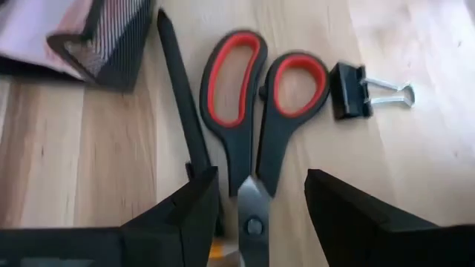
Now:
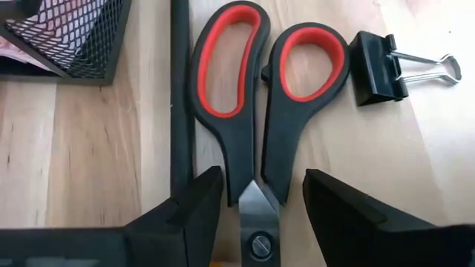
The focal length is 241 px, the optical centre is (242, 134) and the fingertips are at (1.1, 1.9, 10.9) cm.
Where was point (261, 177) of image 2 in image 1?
[256, 175]
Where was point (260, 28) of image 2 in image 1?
[259, 53]
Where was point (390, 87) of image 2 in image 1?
[360, 108]
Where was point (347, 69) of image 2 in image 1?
[327, 91]
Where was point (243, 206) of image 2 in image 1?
[240, 196]
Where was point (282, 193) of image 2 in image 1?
[271, 188]
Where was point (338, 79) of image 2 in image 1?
[320, 99]
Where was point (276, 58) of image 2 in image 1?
[271, 79]
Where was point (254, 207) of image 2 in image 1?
[249, 197]
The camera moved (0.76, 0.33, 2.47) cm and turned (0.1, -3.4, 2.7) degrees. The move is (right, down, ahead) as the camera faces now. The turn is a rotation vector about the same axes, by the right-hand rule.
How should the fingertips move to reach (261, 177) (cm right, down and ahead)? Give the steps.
Match in image 1: (256, 175)
Lens distortion: small
With the camera's turn undone = (256, 175) rotated by (-0.1, 3.4, -2.7) degrees = (272, 175)
Disparity in x = 272 - 261 = 11 px
Pixels from centre = 272 - 242 = 30 px
Depth = (focal length * move right - pixels from centre * move ahead) / disparity = (241 * 0.76 - 30 * 2.47) / 11 = (183.16 - 74.1) / 11 = 109.06 / 11 = 9.9 cm
Right of the camera = (x - centre x) * depth / focal length = (261 - 242) * 9.9 / 241 = 0.8 cm
Down from the camera = (y - centre y) * depth / focal length = (177 - 134) * 9.9 / 241 = 1.8 cm
From the fingertips = (right, down, depth) - fingertips = (0.8, 1.8, 9.9) - (1.1, 1.9, 10.9) = (-0.3, -0.1, -1.0) cm
Between the fingers? yes
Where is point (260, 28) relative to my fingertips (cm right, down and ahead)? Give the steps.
Match in image 1: (259, 53)
Lens distortion: small
With the camera's turn undone = (259, 53) rotated by (-0.1, 3.4, -2.7) degrees = (270, 52)
Disparity in y = 52 - 28 = 24 px
Pixels from centre = 52 - 134 = -82 px
Depth = (focal length * move down - pixels from centre * move ahead) / disparity = (241 * 0.33 - (-82) * 2.47) / 24 = (79.53 - (-202.54)) / 24 = 282.07 / 24 = 11.8 cm
Right of the camera = (x - centre x) * depth / focal length = (260 - 242) * 11.8 / 241 = 0.9 cm
Down from the camera = (y - centre y) * depth / focal length = (28 - 134) * 11.8 / 241 = -5.2 cm
From the fingertips = (right, down, depth) - fingertips = (0.9, -5.2, 11.8) - (1.1, 1.9, 10.9) = (-0.2, -7.1, 0.9) cm
Between the fingers? no
